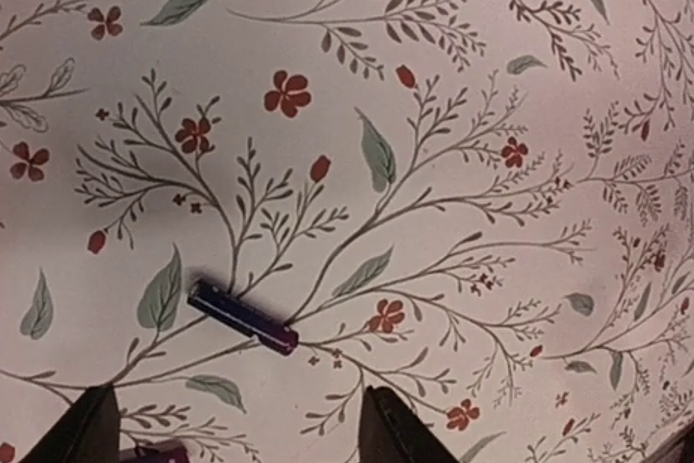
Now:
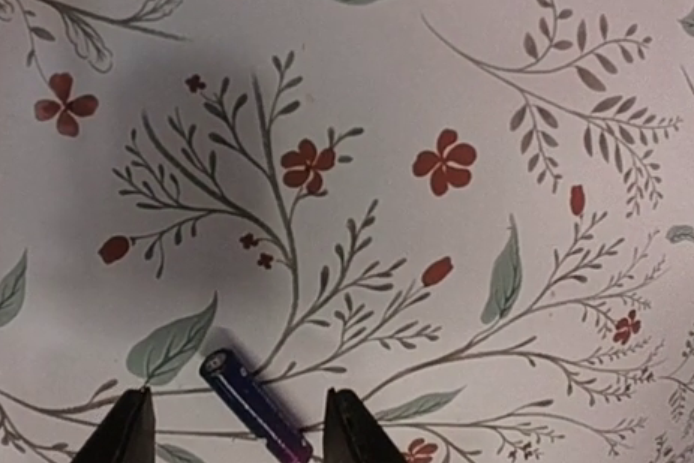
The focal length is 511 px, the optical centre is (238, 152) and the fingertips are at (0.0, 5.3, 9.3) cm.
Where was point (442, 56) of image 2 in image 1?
[251, 27]
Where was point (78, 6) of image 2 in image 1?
[13, 98]
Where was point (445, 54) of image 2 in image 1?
[253, 25]
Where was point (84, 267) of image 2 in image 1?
[83, 263]
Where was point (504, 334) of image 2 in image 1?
[402, 194]
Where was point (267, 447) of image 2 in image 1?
[267, 346]
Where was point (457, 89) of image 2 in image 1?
[272, 43]
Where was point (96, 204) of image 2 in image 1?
[73, 217]
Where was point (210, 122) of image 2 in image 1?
[121, 133]
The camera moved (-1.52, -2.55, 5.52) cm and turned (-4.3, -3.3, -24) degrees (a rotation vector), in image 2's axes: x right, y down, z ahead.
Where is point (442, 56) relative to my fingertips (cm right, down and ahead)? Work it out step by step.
In image 1: (251, 27)
Lens distortion: too large to triangulate
Depth ≈ 11.6 cm
Right of the camera ≈ 5.0 cm
Down from the camera ≈ -2.3 cm
From the fingertips = (right, down, depth) - fingertips = (5.0, -2.3, 11.6) - (0.0, 5.3, 9.3) = (5.0, -7.6, 2.3) cm
If I closed now, would that point be between the fingertips? no
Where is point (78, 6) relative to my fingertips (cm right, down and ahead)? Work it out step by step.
In image 1: (13, 98)
Lens distortion: too large to triangulate
Depth ≈ 10.9 cm
Right of the camera ≈ -3.6 cm
Down from the camera ≈ -3.3 cm
From the fingertips = (right, down, depth) - fingertips = (-3.6, -3.3, 10.9) - (0.0, 5.3, 9.3) = (-3.6, -8.6, 1.6) cm
If I closed now, would that point be between the fingertips? no
